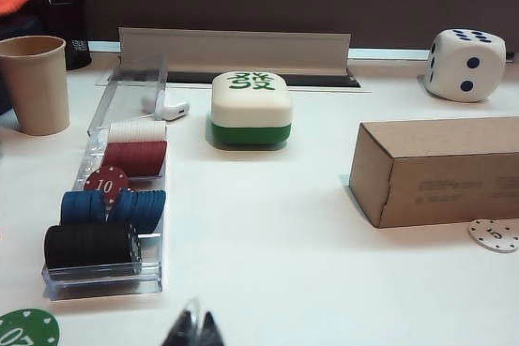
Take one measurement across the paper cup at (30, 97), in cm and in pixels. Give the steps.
Real size ≈ 11.0 cm
Edges: (27, 36), (32, 134)
Size in pixels = sqrt((32 - 27)^2 + (134 - 36)^2) = 98 px
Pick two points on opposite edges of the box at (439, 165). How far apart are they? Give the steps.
Real size ≈ 8.9 cm
Edges: (437, 120), (442, 222)
Size in pixels = sqrt((442 - 437)^2 + (222 - 120)^2) = 102 px
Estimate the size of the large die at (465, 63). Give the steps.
Real size ≈ 9.9 cm
Edges: (458, 100), (472, 30)
Size in pixels = sqrt((472 - 458)^2 + (100 - 30)^2) = 71 px
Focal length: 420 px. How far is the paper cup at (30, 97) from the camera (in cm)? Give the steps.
Distance = focal length * real size / size in pixels = 420 * 11.0 / 98 = 47.1 cm
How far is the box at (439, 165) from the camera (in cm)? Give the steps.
Distance = focal length * real size / size in pixels = 420 * 8.9 / 102 = 36.6 cm
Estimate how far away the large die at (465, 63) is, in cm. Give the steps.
Distance = focal length * real size / size in pixels = 420 * 9.9 / 71 = 58.6 cm
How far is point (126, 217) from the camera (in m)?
0.304
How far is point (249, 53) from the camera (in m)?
0.696
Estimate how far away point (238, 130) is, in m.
0.448
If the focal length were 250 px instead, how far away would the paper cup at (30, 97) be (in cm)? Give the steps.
Distance = focal length * real size / size in pixels = 250 * 11.0 / 98 = 28.1 cm
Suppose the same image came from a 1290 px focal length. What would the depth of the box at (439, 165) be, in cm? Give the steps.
Distance = focal length * real size / size in pixels = 1290 * 8.9 / 102 = 112.6 cm
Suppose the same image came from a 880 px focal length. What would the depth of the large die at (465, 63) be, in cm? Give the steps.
Distance = focal length * real size / size in pixels = 880 * 9.9 / 71 = 122.7 cm
